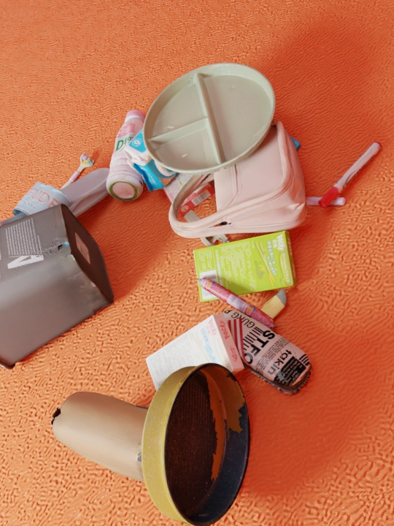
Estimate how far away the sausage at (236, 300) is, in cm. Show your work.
Edge pixels: (199, 279), (275, 326)
True size ≈ 13.5 cm
Apparent size = sqrt((275 - 199)^2 + (326 - 279)^2) = 89 px
Focal length ≈ 670 px
Distance = focal length * true size / apparent size = 670 * 13.5 / 89 = 101.6 cm
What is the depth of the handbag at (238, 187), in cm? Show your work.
Edge pixels: (174, 232), (297, 151)
True size ≈ 23.7 cm
Apparent size = sqrt((297 - 174)^2 + (232 - 151)^2) = 147 px
Distance = focal length * true size / apparent size = 670 * 23.7 / 147 = 108.0 cm
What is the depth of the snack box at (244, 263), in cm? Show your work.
Edge pixels: (196, 275), (292, 257)
True size ≈ 15.2 cm
Apparent size = sqrt((292 - 196)^2 + (275 - 257)^2) = 98 px
Distance = focal length * true size / apparent size = 670 * 15.2 / 98 = 103.9 cm
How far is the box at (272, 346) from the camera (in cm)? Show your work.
Edge pixels: (222, 314), (310, 373)
True size ≈ 15.2 cm
Apparent size = sqrt((310 - 222)^2 + (373 - 314)^2) = 106 px
Distance = focal length * true size / apparent size = 670 * 15.2 / 106 = 96.1 cm
